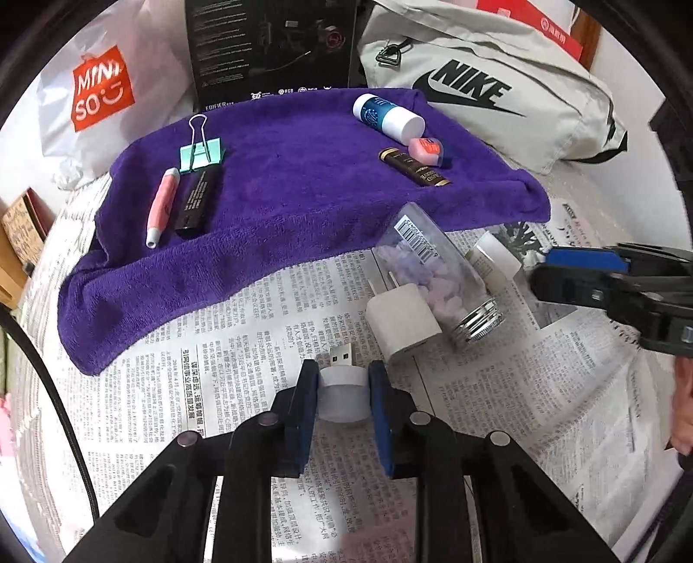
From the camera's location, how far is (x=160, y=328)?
13.0cm

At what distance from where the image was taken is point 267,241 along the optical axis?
129 millimetres

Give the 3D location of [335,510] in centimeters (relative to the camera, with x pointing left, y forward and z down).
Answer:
(0.3, 9.2, 9.4)

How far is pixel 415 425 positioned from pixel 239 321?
0.105m

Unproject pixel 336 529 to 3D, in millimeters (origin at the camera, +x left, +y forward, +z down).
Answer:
(3, 86, 102)

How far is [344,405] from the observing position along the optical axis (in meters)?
0.103

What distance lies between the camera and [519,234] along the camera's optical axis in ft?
0.611

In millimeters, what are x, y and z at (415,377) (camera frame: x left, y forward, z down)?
(-37, 129, 39)

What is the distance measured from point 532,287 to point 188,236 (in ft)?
0.686

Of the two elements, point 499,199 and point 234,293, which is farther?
point 499,199

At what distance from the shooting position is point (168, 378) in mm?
118

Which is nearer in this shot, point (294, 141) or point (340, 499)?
point (340, 499)

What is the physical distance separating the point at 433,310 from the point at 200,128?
0.917ft

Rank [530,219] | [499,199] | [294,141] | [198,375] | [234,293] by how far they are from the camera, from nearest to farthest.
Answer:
[198,375]
[234,293]
[499,199]
[530,219]
[294,141]

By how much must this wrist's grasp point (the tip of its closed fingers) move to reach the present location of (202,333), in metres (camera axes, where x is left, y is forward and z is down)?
(0.077, 0.002, -0.017)

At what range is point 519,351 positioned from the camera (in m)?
0.137

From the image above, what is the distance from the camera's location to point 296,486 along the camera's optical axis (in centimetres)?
9.8

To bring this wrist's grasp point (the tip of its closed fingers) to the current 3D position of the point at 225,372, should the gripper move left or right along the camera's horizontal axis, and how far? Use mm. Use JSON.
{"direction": "left", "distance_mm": 60}

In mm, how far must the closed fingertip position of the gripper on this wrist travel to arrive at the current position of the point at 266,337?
43

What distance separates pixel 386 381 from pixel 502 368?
8.2 centimetres

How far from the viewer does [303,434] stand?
7.4 cm

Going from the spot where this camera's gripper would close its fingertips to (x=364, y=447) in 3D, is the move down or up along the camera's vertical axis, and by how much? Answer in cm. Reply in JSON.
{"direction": "down", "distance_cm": 3.3}

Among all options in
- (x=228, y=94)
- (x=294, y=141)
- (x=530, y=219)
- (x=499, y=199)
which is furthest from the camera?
(x=228, y=94)

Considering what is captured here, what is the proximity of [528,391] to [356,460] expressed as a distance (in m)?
0.107

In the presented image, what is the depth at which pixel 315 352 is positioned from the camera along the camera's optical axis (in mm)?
133

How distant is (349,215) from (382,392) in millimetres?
89
